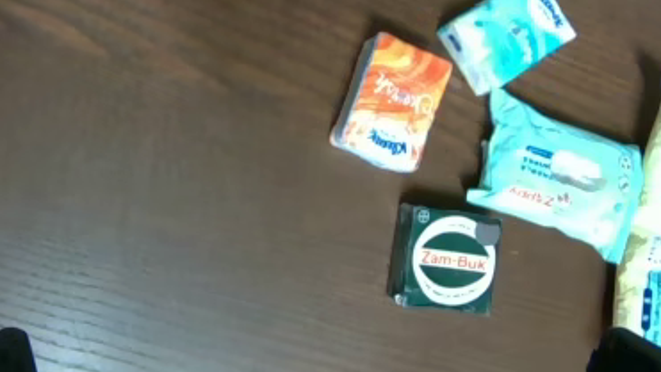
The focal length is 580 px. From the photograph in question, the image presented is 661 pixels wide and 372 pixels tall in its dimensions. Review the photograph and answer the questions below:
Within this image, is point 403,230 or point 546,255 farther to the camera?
point 546,255

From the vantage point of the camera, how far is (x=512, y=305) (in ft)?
1.333

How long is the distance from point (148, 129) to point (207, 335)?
0.426 ft

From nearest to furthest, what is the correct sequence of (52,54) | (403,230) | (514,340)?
(52,54) < (403,230) < (514,340)

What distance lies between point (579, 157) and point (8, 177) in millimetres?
349

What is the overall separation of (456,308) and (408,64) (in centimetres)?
15.5

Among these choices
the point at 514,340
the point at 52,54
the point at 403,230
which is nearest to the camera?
the point at 52,54

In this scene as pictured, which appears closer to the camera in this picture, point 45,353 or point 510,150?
point 45,353

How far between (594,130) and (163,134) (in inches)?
11.81

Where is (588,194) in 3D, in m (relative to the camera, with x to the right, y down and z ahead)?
(0.167, 0.005, 0.382)

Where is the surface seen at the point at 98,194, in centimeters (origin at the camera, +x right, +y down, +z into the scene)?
(-13.6, 0.5, 33.4)

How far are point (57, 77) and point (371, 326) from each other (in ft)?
0.807

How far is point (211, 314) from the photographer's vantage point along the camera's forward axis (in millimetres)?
353

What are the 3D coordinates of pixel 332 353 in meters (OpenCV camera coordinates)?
(0.001, 0.106, 0.373)

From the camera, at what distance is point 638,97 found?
0.430 m

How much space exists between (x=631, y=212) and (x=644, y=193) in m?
0.024

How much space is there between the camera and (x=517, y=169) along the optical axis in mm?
371

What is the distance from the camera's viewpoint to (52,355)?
33.0cm

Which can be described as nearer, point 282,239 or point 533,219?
point 282,239

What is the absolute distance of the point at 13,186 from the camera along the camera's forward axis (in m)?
0.322

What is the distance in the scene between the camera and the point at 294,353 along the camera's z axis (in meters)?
0.367

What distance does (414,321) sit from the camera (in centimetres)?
38.8

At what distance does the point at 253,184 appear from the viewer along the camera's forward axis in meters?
0.358
